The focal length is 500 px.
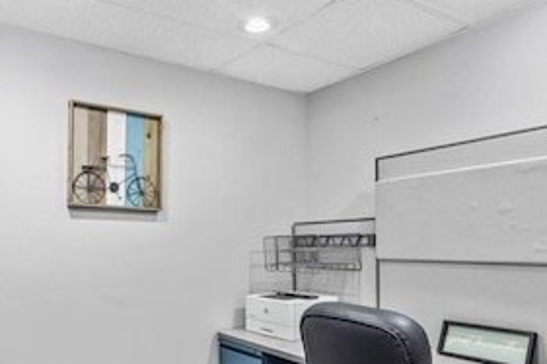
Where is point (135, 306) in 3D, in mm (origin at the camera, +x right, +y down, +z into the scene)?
(-741, 665, 2503)

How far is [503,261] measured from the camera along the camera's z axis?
7.63ft

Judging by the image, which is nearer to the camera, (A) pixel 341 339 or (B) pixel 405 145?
(A) pixel 341 339

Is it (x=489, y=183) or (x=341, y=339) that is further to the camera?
(x=489, y=183)

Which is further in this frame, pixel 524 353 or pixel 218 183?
pixel 218 183

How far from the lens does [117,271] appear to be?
2463 mm

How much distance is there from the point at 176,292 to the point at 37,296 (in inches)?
30.3

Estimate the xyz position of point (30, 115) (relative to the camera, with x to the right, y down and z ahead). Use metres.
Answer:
(-1.17, -0.32, 2.26)

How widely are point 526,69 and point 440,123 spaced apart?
0.42 meters

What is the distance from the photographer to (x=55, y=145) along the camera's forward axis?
2.32 metres

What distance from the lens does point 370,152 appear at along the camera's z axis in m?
3.06

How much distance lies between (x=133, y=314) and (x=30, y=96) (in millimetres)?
1209

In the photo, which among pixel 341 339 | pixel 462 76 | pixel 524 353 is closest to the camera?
pixel 341 339

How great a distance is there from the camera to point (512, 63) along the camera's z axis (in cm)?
254

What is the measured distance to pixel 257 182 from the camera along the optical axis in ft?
10.3

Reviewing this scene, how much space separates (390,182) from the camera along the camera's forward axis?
275 cm

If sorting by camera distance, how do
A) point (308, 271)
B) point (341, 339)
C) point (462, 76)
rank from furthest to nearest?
point (308, 271)
point (462, 76)
point (341, 339)

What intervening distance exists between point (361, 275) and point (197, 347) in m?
1.02

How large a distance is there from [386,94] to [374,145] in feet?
0.91

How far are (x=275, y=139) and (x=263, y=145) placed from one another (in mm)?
104

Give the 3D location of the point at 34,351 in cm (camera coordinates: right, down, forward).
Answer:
(-114, 80, 212)

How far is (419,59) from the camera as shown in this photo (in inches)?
114

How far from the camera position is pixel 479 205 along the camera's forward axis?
2.42m
